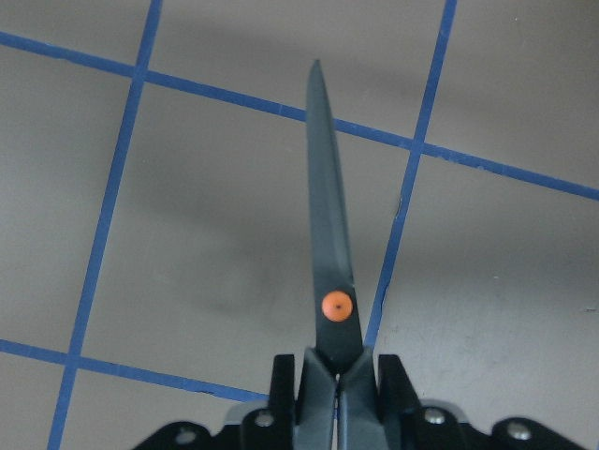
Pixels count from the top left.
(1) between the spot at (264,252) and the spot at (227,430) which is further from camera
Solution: the spot at (264,252)
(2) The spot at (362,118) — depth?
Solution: ~370 millimeters
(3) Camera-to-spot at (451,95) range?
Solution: ~377 millimeters
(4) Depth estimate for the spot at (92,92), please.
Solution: ~351 millimeters
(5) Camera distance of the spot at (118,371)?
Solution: ~359 millimeters
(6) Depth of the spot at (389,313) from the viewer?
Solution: ~378 millimeters
